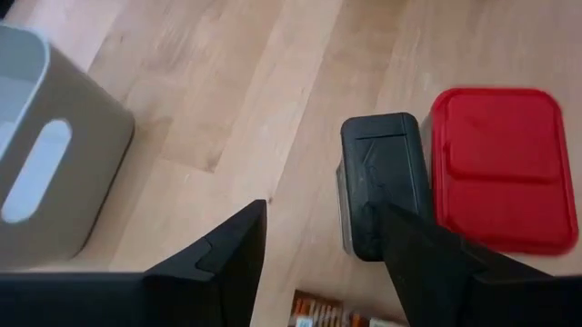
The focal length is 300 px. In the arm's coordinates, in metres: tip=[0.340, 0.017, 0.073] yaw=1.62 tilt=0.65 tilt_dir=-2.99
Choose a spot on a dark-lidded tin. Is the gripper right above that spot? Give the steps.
Dark-lidded tin: pixel (382, 183)
Spot straight below the gripper: (320, 233)
Offset right in the picture ~ 0.024 m
Offset up in the picture ~ 0.013 m
Picture right, in the arm's axes = (cos(yaw), sin(yaw)) = (cos(1.62), sin(1.62)) = (-0.049, 0.999)
Picture up, in the arm's axes = (-sin(yaw), cos(yaw)) = (-0.999, -0.049)
Move = offset right * picture right + offset up * picture up = 0.024 * (-0.049, 0.999) + 0.013 * (-0.999, -0.049) = (-0.014, 0.023) m
Goal = tip + move = (0.340, 0.017) + (-0.014, 0.023) = (0.326, 0.040) m
Length of the move = sqrt((-0.014)**2 + 0.023**2) = 0.027 m
Lined up (within 0.02 m)? 0.027 >= 0.02, so no
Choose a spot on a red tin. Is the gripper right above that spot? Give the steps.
Red tin: pixel (505, 168)
Spot straight below the gripper: (320, 233)
Offset right in the picture ~ 0.069 m
Offset up in the picture ~ 0.017 m
Picture right, in the arm's axes = (cos(yaw), sin(yaw)) = (cos(1.62), sin(1.62)) = (-0.049, 0.999)
Picture up, in the arm's axes = (-sin(yaw), cos(yaw)) = (-0.999, -0.049)
Move = offset right * picture right + offset up * picture up = 0.069 * (-0.049, 0.999) + 0.017 * (-0.999, -0.049) = (-0.020, 0.068) m
Goal = tip + move = (0.340, 0.017) + (-0.020, 0.068) = (0.320, 0.085) m
Length of the move = sqrt((-0.020)**2 + 0.068**2) = 0.071 m
Lined up (within 0.02 m)? 0.071 >= 0.02, so no
